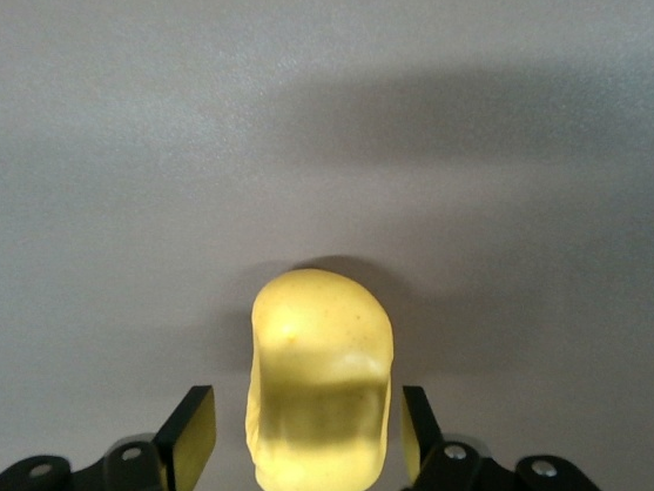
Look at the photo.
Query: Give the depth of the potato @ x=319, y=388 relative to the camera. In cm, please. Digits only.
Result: 14.5
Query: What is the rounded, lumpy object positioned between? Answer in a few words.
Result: The two gripper fingers
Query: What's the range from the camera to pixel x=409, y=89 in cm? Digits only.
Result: 15.7
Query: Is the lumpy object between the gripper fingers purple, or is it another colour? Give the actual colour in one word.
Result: Yellow
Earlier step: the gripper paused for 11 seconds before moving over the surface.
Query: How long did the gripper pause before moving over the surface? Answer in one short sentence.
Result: The gripper paused for 11 seconds.
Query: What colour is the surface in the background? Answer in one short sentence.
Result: The surface is grey.
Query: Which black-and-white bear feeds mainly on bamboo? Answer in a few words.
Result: The giant panda
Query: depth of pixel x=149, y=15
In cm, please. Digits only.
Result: 15.8
